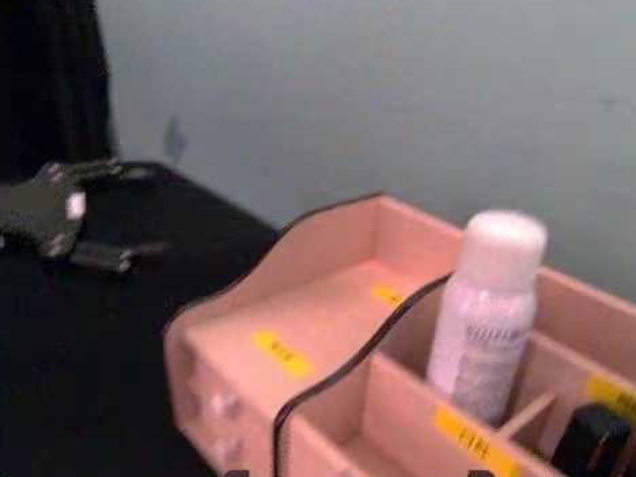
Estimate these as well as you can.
<question>wondering how long the white bottle is
Report lengths in cm.</question>
<answer>9.8 cm.</answer>
<question>From this photo, how wide is the white bottle? Report lengths in cm.</question>
<answer>4.3 cm.</answer>
